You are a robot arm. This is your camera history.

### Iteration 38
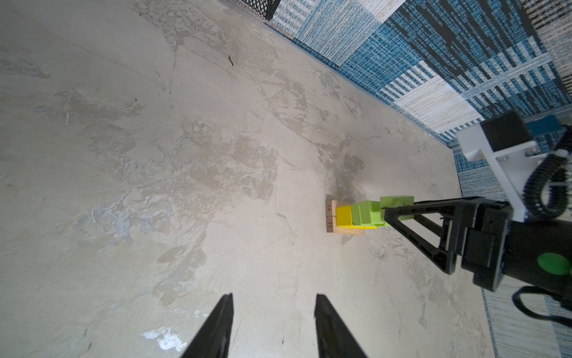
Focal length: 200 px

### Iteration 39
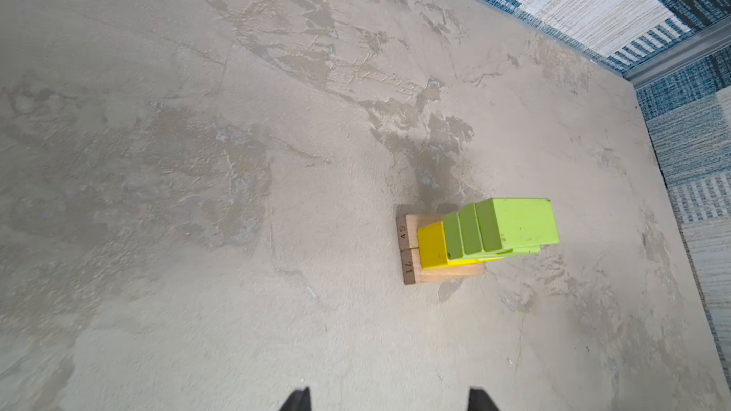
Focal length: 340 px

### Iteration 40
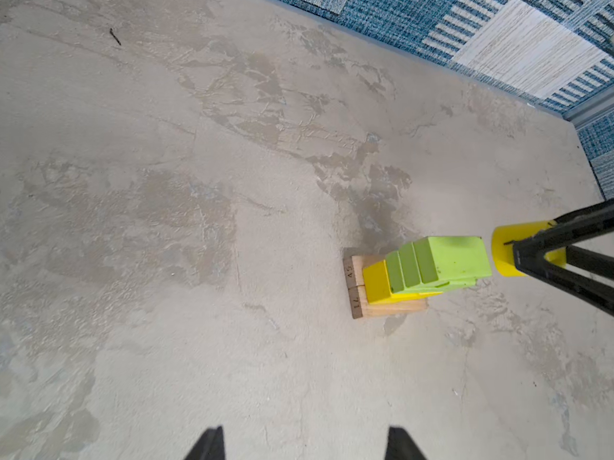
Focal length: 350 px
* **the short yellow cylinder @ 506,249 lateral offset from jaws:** Right 12.4 cm
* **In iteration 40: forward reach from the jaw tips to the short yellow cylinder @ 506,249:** 11.9 cm
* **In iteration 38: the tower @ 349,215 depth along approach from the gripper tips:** 18.3 cm
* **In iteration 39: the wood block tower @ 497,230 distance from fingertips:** 13.4 cm
